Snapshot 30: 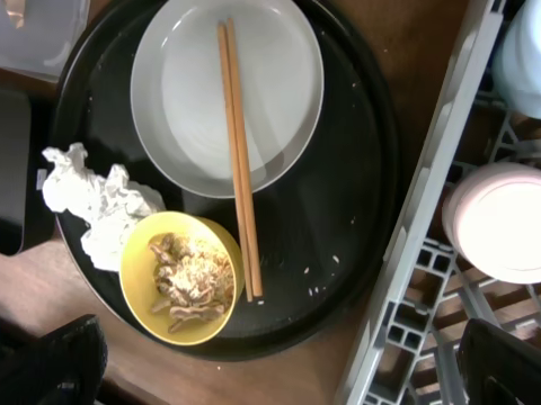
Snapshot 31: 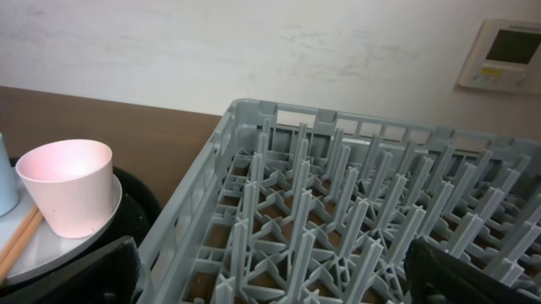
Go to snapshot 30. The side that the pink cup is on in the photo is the right.
